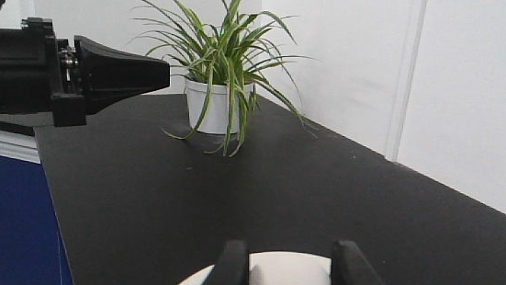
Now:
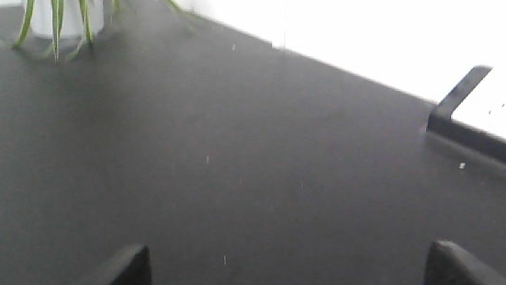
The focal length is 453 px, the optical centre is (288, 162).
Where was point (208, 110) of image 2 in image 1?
[362, 217]
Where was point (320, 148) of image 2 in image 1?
[464, 262]
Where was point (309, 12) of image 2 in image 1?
[425, 139]
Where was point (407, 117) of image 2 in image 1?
out of view
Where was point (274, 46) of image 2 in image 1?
[387, 158]
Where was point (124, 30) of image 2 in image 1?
[259, 131]
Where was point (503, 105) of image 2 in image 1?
out of view
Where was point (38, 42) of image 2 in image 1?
[199, 136]
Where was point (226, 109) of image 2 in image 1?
[375, 218]
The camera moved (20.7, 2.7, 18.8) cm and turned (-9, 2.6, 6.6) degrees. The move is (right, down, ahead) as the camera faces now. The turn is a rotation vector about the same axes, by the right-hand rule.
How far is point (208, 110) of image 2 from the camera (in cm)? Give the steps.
Same point in image 1: (362, 217)
Lens distortion: small
Without the rotation = (362, 217) rotated by (9, -2.6, -6.6) degrees = (342, 138)
Disparity in x = 342 − 208 = 134 px
Pixels from centre = 342 − 288 = 54 px
Depth = (focal length × move right − pixels from centre × move ahead) ÷ disparity = (453 × 20.7 − 54 × 18.8) ÷ 134 = (9377.1 − 1015.2) ÷ 134 = 8361.9 ÷ 134 = 62.4 cm
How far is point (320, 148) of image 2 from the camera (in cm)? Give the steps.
Same point in image 1: (464, 262)
Lens distortion: small
Without the rotation = (464, 262) rotated by (9, -2.6, -6.6) degrees = (444, 170)
Disparity in x = 444 − 320 = 124 px
Pixels from centre = 444 − 288 = 156 px
Depth = (focal length × move right − pixels from centre × move ahead) ÷ disparity = (453 × 20.7 − 156 × 18.8) ÷ 124 = (9377.1 − 2932.8) ÷ 124 = 6444.3 ÷ 124 = 52.0 cm
